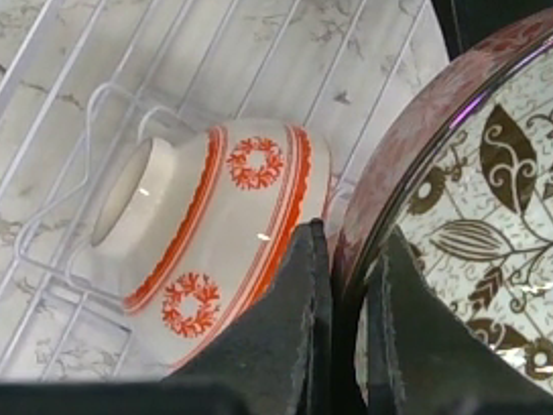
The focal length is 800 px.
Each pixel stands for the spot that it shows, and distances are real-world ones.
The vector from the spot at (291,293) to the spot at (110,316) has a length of 12.5 inches.
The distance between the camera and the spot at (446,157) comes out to 6.2 inches.
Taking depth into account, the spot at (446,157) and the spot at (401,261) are 1.7 inches apart.
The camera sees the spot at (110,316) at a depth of 16.2 inches.
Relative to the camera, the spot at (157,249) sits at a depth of 11.7 inches.
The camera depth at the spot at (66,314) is 16.3 inches.
